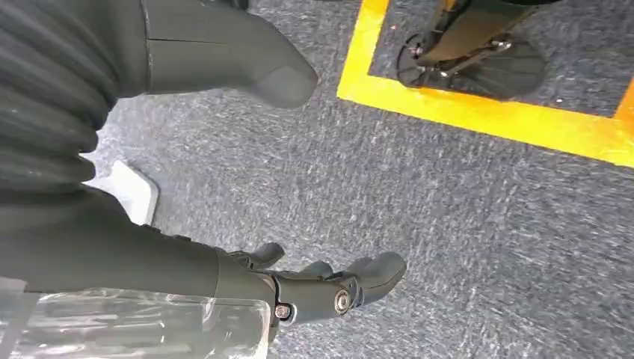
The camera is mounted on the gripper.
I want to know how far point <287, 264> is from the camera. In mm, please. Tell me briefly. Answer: Looks like 835 millimeters.
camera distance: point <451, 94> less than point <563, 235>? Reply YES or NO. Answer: NO
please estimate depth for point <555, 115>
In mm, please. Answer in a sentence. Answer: It's roughly 546 millimeters from the lens.
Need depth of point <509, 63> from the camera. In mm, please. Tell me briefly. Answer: Close to 559 millimeters.
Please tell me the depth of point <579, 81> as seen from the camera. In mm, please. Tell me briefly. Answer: Close to 528 millimeters.
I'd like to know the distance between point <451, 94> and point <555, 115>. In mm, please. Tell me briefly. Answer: roughly 176 millimeters
